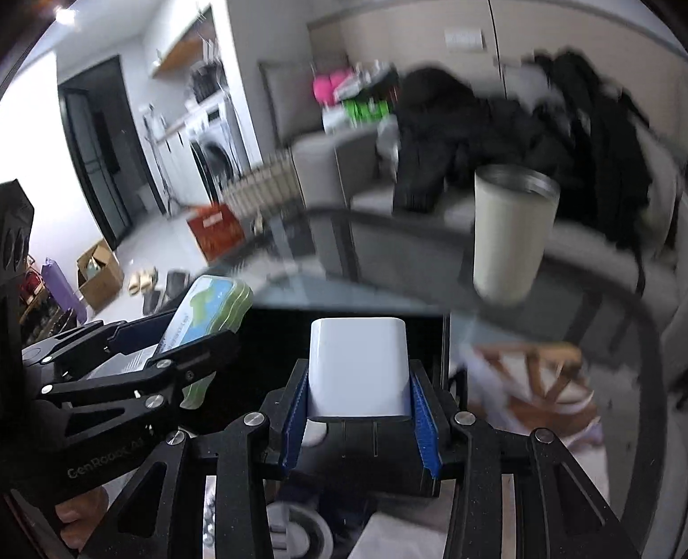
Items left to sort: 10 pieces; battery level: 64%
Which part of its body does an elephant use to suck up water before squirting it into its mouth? An elephant uses its trunk to suck up water.
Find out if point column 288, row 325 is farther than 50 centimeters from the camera No
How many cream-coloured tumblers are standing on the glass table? There is one cream-coloured tumbler on the table.
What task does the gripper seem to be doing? It seems to be picking up or placing a small white block at a black box on the glass table.
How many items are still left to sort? 10 pieces
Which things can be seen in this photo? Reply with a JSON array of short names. ["gripper", "white block", "black box", "tumbler", "glass table", "sofa", "dark clothes", "washing machine", "cardboard box", "shoes"]
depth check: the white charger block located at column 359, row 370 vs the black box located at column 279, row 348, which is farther Farther: the black box
